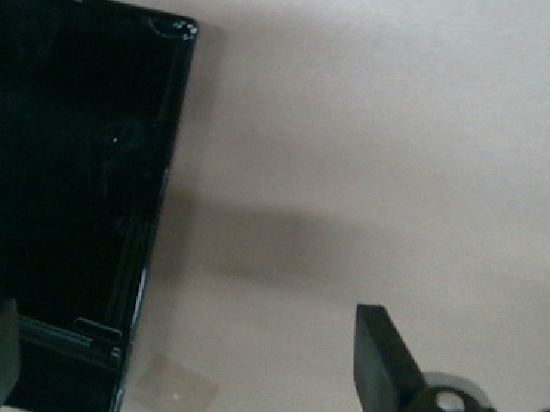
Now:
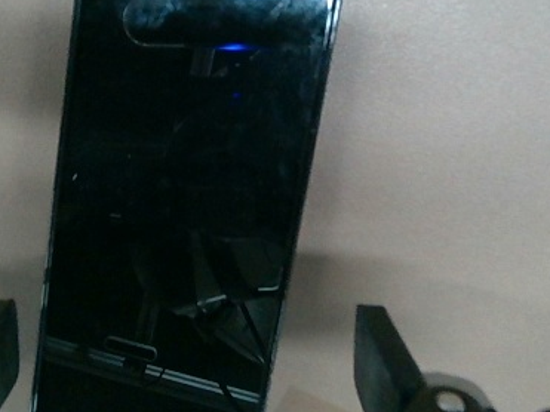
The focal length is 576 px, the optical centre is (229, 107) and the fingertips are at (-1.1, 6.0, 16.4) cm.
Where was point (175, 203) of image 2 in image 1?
[56, 198]
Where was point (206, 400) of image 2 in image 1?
[78, 354]
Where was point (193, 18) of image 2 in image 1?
[76, 52]
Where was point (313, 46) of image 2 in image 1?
[170, 83]
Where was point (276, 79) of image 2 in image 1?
[142, 107]
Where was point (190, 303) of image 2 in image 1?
[78, 273]
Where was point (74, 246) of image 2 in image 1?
out of view
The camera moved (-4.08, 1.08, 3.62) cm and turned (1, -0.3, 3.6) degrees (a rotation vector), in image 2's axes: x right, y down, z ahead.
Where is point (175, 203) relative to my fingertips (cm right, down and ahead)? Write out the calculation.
Same point in image 1: (56, 198)
Lens distortion: small
Corrected for the turn = (56, 198) rotated by (-1, 0.3, -3.6) degrees = (65, 219)
Disparity in x = 65 - 175 = -110 px
Pixels from centre = 65 - 229 = -164 px
Depth = (focal length * move right - pixels from centre * move ahead) / disparity = (576 * (-4.08) - (-164) * 3.62) / (-110) = (-2350.08 - (-593.68)) / (-110) = -1756.4 / (-110) = 16.0 cm
Right of the camera = (x - centre x) * depth / focal length = (175 - 229) * 16.0 / 576 = -1.5 cm
Down from the camera = (y - centre y) * depth / focal length = (203 - 107) * 16.0 / 576 = 2.7 cm
Offset = (right, down, depth) - fingertips = (-1.5, 2.7, 16.0) - (-1.1, 6.0, 16.4) = (-0.4, -3.3, -0.4) cm
Is that point where the fingertips would close? no
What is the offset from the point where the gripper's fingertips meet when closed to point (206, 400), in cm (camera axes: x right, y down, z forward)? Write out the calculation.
Same point in image 1: (78, 354)
Lens distortion: small
Corrected for the turn = (78, 354) rotated by (-1, 0.3, -3.6) degrees = (96, 375)
Disparity in x = 96 - 206 = -110 px
Pixels from centre = 96 - 229 = -133 px
Depth = (focal length * move right - pixels from centre * move ahead) / disparity = (576 * (-4.08) - (-133) * 3.62) / (-110) = (-2350.08 - (-481.46)) / (-110) = -1868.62 / (-110) = 17.0 cm
Right of the camera = (x - centre x) * depth / focal length = (206 - 229) * 17.0 / 576 = -0.7 cm
Down from the camera = (y - centre y) * depth / focal length = (400 - 107) * 17.0 / 576 = 8.6 cm
Offset = (right, down, depth) - fingertips = (-0.7, 8.6, 17.0) - (-1.1, 6.0, 16.4) = (0.4, 2.6, 0.6) cm
Is that point where the fingertips would close? no
